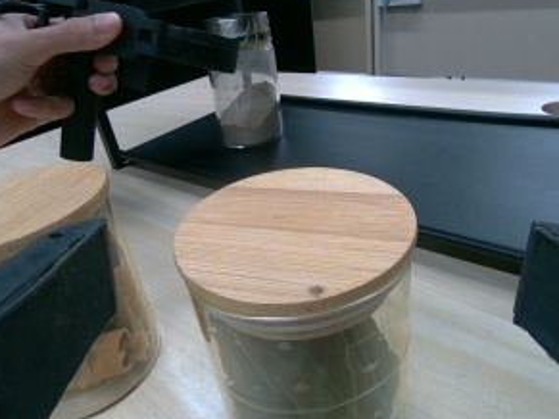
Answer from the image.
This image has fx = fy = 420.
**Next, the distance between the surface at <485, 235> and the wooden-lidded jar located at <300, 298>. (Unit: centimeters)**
It comes to 20.1 centimeters.

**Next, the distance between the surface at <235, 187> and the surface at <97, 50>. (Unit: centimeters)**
It comes to 20.2 centimeters.

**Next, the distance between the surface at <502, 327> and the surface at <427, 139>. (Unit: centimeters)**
It comes to 23.1 centimeters.

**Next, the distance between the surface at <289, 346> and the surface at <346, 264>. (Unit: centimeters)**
It comes to 3.0 centimeters.

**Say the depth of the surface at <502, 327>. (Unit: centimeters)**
Roughly 22.4 centimeters from the viewpoint.

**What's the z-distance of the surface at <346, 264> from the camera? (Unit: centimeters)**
Its depth is about 12.9 centimeters.

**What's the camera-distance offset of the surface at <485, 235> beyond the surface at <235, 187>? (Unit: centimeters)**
The surface at <485, 235> sits 9.1 centimeters further back.

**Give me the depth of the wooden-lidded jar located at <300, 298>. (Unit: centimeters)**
The camera is 11.8 centimeters from the wooden-lidded jar located at <300, 298>.

